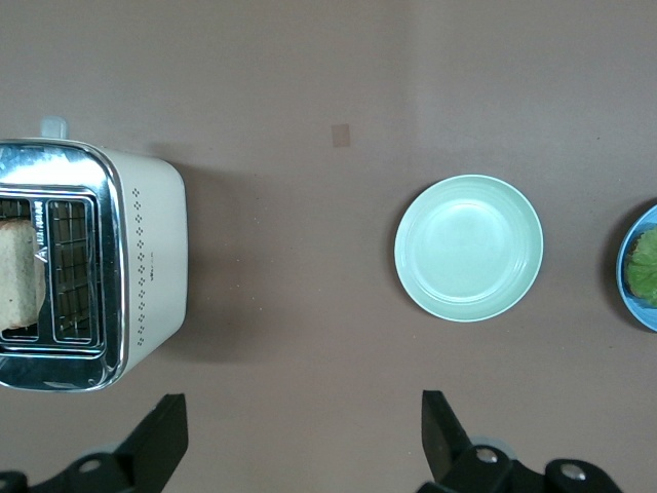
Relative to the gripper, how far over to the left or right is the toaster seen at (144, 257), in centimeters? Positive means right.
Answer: -18.7
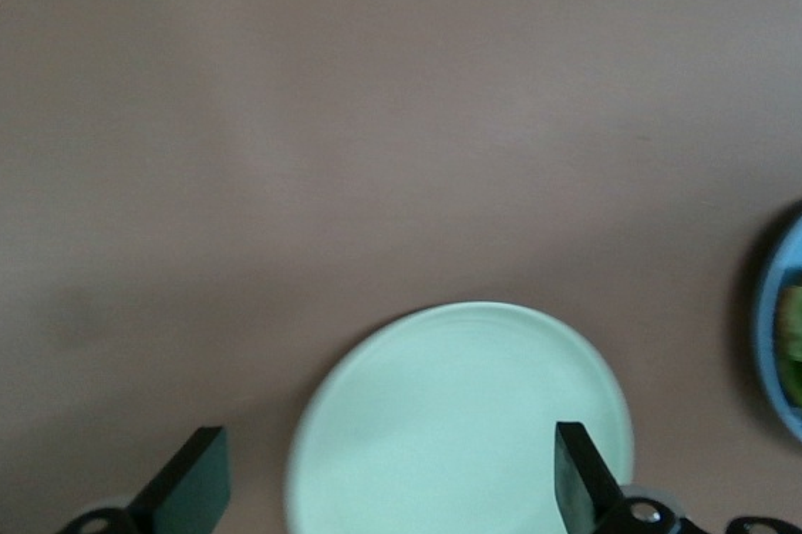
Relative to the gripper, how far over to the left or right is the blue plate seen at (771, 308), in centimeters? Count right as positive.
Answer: 23.6
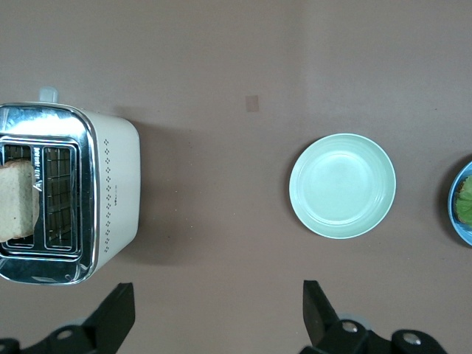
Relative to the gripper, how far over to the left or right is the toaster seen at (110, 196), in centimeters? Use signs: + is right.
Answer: -17.6
